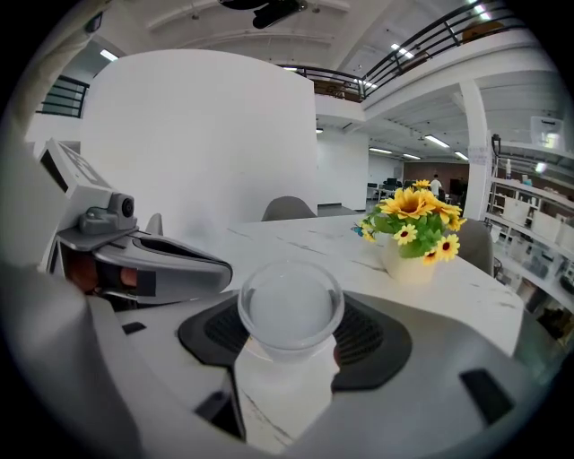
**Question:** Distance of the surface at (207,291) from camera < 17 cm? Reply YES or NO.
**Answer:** YES

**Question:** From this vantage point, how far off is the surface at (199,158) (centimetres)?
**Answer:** 111.2

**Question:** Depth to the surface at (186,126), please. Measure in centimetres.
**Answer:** 97.0

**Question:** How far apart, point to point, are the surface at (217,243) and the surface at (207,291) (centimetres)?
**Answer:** 34.5

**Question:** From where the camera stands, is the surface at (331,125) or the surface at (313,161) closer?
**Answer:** surface at (313,161)

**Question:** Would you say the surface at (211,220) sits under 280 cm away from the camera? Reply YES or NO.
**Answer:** YES

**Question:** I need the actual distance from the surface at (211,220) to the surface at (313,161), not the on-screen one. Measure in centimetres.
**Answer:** 123.8

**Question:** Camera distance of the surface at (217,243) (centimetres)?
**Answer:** 40.1

